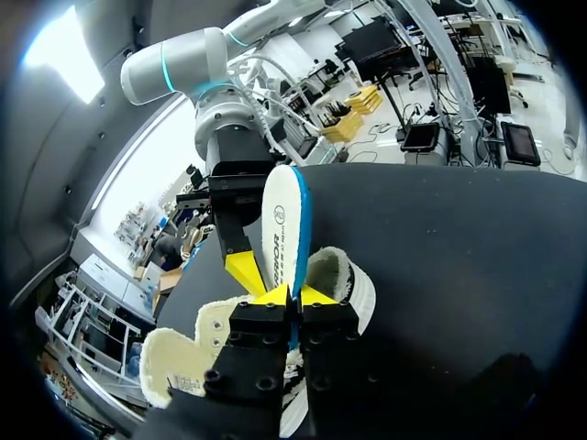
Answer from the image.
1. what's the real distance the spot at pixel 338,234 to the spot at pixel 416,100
About 2.43 meters.
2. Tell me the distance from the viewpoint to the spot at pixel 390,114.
About 1.89 meters.
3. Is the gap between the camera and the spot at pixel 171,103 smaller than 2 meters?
No.
